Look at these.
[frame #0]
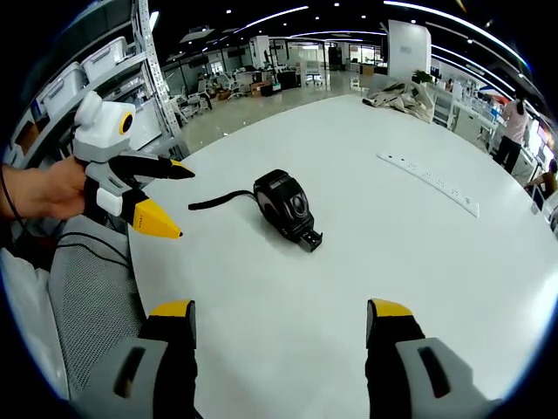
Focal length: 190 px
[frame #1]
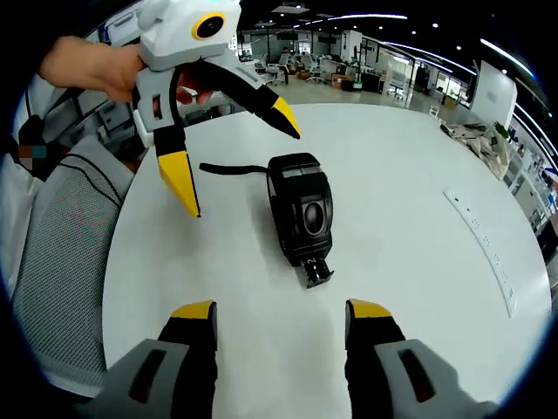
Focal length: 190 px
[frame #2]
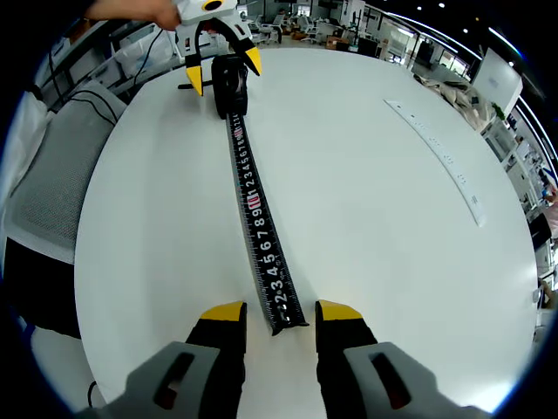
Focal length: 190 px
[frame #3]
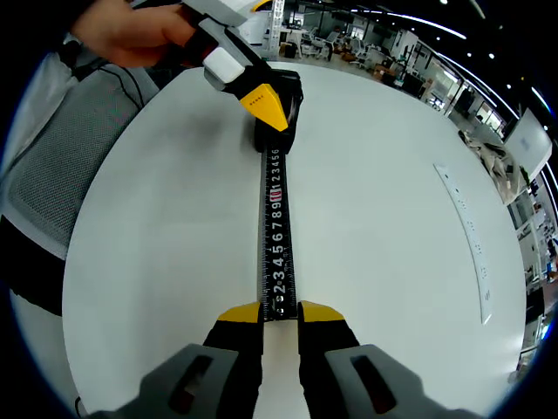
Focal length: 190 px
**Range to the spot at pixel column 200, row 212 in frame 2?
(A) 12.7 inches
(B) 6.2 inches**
(B) 6.2 inches

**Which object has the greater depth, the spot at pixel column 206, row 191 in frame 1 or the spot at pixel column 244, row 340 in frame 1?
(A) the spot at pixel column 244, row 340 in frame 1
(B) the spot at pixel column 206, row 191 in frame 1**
(B) the spot at pixel column 206, row 191 in frame 1

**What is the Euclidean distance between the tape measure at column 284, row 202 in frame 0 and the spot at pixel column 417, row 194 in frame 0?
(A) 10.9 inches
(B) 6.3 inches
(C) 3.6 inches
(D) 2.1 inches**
(A) 10.9 inches

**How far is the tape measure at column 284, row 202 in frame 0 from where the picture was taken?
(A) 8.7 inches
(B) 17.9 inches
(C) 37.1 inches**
(A) 8.7 inches

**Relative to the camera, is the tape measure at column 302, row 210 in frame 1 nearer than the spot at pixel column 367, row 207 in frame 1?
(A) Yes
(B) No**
(A) Yes

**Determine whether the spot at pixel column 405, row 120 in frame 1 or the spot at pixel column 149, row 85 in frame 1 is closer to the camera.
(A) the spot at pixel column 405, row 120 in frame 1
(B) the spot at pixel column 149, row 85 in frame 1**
(B) the spot at pixel column 149, row 85 in frame 1

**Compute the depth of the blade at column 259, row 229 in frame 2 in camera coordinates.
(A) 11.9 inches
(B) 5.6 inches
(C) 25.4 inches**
(B) 5.6 inches

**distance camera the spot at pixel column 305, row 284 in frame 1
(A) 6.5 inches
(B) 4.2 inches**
(A) 6.5 inches

